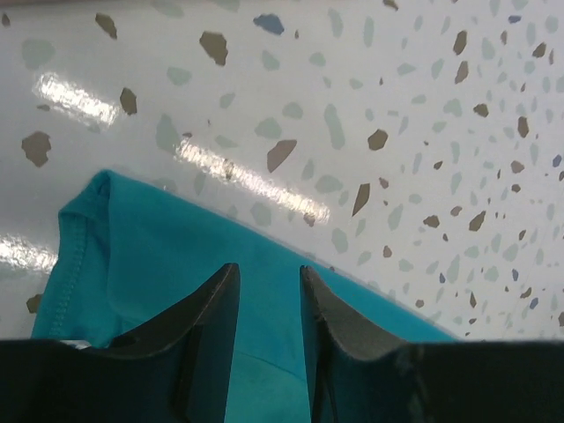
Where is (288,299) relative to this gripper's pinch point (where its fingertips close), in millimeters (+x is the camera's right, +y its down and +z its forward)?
(9, 34, 88)

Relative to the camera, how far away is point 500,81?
0.990ft

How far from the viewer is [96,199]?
18.2 cm

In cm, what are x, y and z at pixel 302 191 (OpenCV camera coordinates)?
(1.0, -1.6, 23.6)

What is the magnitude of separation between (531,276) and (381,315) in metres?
0.211

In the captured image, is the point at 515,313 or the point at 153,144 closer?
the point at 153,144

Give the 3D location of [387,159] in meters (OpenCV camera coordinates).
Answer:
(0.076, -0.042, 0.262)

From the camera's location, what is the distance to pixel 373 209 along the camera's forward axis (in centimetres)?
26.4

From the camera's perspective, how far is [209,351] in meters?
0.087

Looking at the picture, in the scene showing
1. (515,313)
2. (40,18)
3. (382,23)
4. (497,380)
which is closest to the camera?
(497,380)

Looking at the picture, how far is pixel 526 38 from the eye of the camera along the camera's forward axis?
307mm

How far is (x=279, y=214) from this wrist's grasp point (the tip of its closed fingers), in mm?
87

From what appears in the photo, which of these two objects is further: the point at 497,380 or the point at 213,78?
the point at 213,78

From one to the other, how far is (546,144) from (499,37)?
4.93 inches

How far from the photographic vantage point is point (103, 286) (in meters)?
0.190

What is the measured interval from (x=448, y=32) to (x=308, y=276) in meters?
0.250

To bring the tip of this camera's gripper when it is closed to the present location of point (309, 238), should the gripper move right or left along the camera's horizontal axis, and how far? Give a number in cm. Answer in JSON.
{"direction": "right", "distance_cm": 2.4}

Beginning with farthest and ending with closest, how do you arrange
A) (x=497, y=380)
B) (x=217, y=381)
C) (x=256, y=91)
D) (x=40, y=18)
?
(x=256, y=91), (x=40, y=18), (x=217, y=381), (x=497, y=380)

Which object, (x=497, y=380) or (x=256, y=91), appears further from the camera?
(x=256, y=91)

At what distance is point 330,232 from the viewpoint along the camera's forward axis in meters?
0.251

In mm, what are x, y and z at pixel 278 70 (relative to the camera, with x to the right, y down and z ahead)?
(-6, -90, 216)

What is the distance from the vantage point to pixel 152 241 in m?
0.193

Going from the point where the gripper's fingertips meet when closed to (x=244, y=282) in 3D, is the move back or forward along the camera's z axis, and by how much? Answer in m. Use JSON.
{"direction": "forward", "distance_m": 0.072}

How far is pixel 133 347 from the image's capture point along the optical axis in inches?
2.57

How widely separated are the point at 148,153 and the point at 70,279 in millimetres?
79

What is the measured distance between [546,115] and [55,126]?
413 mm

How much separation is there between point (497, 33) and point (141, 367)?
1.187 feet
